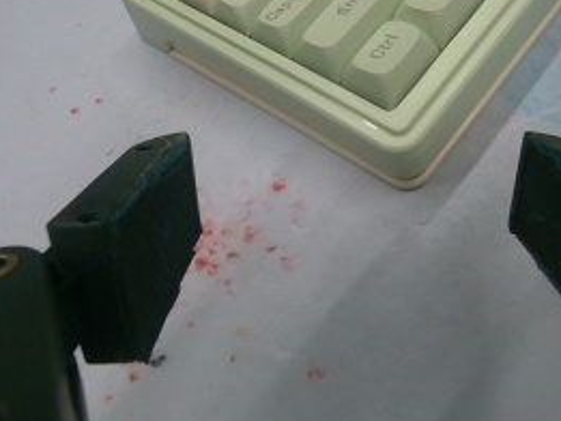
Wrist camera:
Input: What camera-frame translation would place the keyboard at (366,33) exactly where the Ctrl key at (398,52) is (left/right, up/down, forward/back)? Answer in inches.
Output: Right by 0.3 in / down by 0.3 in / back by 0.4 in.
Input: Is the Ctrl key less than 0.4 in wide?
1: Yes 2: No
Output: 2
